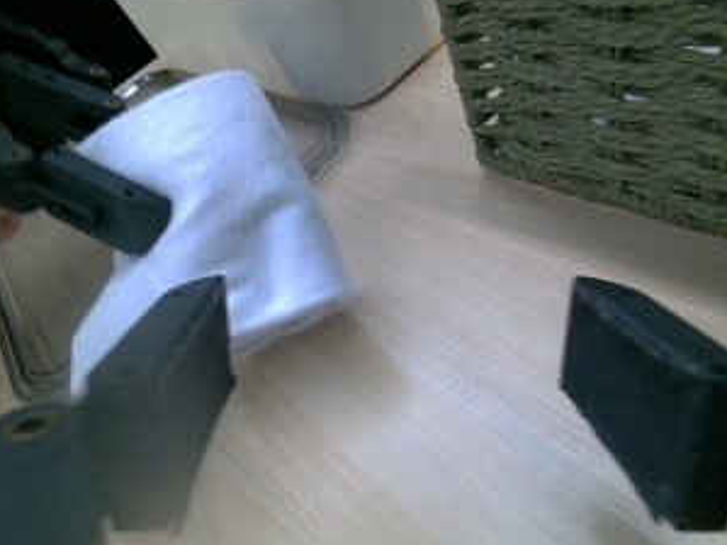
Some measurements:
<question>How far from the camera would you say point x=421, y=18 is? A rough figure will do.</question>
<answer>11 in</answer>
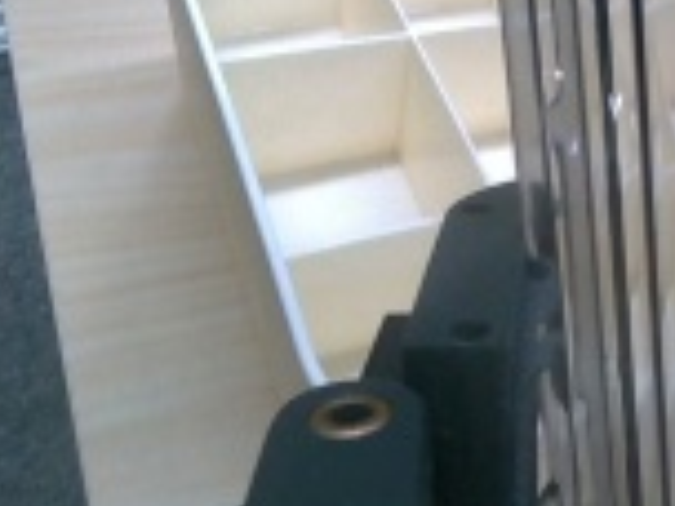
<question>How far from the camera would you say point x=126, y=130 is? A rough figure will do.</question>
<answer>12 in</answer>
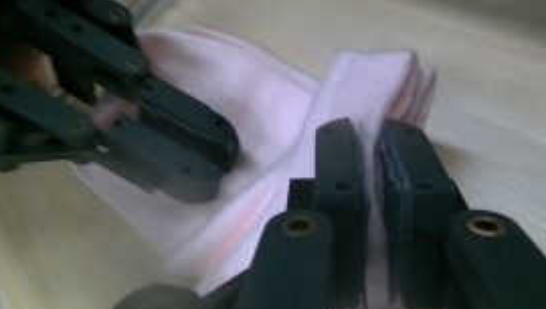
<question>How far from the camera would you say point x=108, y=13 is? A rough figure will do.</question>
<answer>7 in</answer>
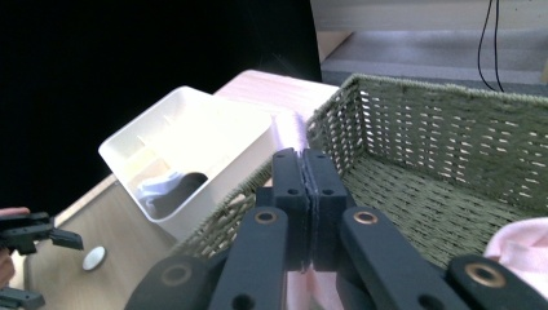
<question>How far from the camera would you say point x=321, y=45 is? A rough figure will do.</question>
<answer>74 in</answer>
